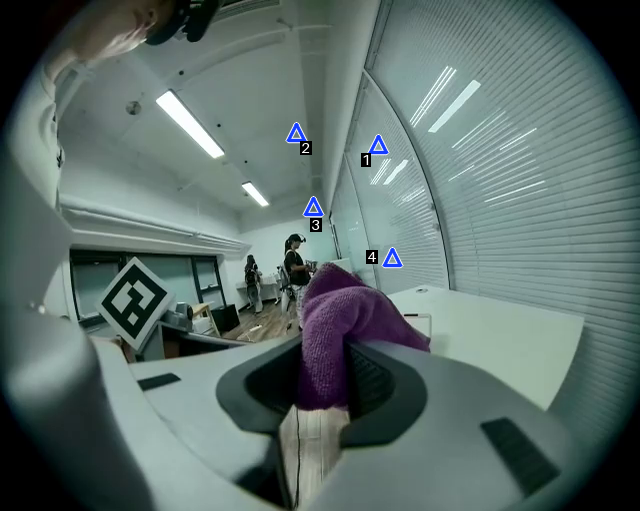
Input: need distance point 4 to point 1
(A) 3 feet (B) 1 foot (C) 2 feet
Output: A
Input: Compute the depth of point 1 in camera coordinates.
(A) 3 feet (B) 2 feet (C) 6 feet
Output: A
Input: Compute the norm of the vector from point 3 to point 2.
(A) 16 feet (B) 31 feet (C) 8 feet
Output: C
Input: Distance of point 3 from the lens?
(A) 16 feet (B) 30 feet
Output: A
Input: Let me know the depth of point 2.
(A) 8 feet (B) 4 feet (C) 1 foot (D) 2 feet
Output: A
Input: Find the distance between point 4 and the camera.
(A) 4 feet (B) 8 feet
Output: A
